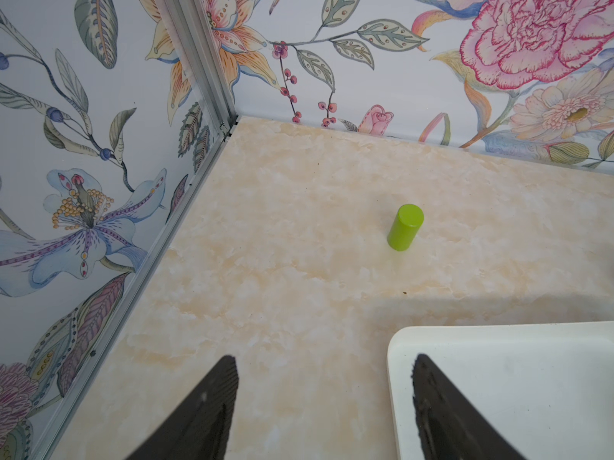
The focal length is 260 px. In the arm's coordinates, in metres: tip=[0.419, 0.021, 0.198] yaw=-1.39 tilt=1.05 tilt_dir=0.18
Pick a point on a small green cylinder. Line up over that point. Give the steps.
Small green cylinder: at (410, 216)
Where the gripper would land: (324, 391)
Error right in the image ≈ 0.094 m
Error up in the image ≈ 0.154 m
Image right, in the arm's axes = (cos(yaw), sin(yaw)) = (cos(-1.39), sin(-1.39)) = (0.180, -0.984)
Image up, in the arm's axes = (-sin(yaw), cos(yaw)) = (0.984, 0.180)
Move = error right × image right + error up × image up = 0.094 × (0.180, -0.984) + 0.154 × (0.984, 0.180) = (0.168, -0.065) m
Target = tip + move = (0.419, 0.021) + (0.168, -0.065) = (0.587, -0.044) m
Distance to move = √(0.168² + (-0.065)²) = 0.180 m
Lined up before the move (within 0.02 m)? 0.180 ≥ 0.02, so no
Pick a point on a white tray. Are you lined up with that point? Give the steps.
White tray: at (563, 384)
Where the gripper would land: (324, 391)
Error right in the image ≈ 0.239 m
Error up in the image ≈ 0.005 m
Image right, in the arm's axes = (cos(yaw), sin(yaw)) = (cos(-1.39), sin(-1.39)) = (0.180, -0.984)
Image up, in the arm's axes = (-sin(yaw), cos(yaw)) = (0.984, 0.180)
Move = error right × image right + error up × image up = 0.239 × (0.180, -0.984) + 0.005 × (0.984, 0.180) = (0.048, -0.234) m
Target = tip + move = (0.419, 0.021) + (0.048, -0.234) = (0.467, -0.213) m
Distance to move = √(0.048² + (-0.234)²) = 0.239 m
Lined up (within 0.02 m)? 0.239 ≥ 0.02, so no
